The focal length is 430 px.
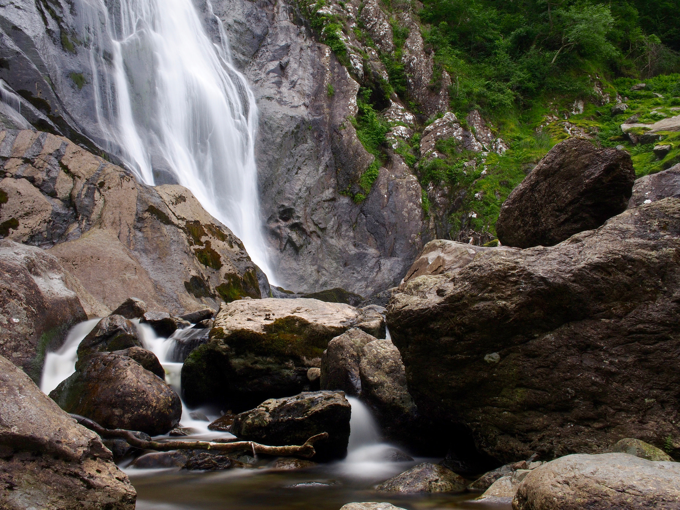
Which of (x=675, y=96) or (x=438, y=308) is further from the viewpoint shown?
(x=675, y=96)

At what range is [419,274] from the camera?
840 cm

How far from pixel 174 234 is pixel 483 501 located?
9843 millimetres

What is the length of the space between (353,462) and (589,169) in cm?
443

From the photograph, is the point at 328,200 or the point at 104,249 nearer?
the point at 104,249

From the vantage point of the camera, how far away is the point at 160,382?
557 centimetres

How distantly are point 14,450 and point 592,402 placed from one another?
3.82 m

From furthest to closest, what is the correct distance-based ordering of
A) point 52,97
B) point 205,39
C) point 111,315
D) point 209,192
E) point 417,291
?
point 205,39 > point 209,192 > point 52,97 > point 111,315 > point 417,291

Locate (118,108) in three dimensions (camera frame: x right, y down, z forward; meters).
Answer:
(-8.12, -5.35, 15.79)

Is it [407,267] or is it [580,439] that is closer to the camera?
[580,439]

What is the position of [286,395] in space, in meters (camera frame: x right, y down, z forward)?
(-0.78, 2.04, 6.26)

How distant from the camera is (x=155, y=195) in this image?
11469 mm

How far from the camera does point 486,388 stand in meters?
3.74

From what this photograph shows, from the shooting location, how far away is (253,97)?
68.7ft

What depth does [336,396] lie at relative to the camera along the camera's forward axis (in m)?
4.73

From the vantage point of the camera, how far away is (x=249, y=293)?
478 inches

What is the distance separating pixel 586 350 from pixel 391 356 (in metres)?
2.27

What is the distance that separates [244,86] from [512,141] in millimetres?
13238

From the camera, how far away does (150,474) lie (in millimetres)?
4273

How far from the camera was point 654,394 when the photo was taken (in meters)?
3.21

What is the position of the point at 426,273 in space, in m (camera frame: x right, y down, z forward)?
(1.60, 0.34, 7.99)

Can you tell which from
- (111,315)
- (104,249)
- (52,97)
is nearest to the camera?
(111,315)

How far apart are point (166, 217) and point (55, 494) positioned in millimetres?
9748
